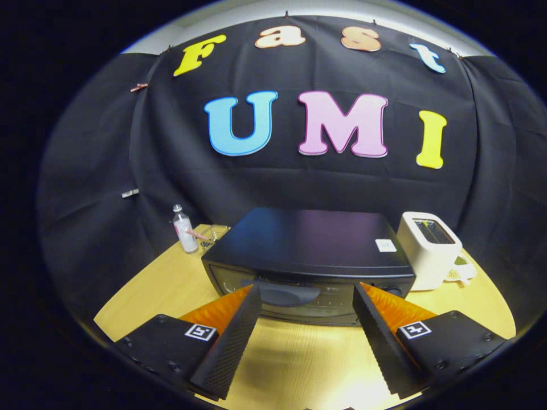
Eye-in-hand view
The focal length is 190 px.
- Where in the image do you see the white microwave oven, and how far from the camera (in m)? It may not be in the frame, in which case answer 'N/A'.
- N/A
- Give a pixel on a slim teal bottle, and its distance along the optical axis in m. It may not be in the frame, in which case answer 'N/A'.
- N/A
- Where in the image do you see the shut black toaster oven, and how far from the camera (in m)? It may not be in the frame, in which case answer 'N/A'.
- (309,257), 0.250 meters
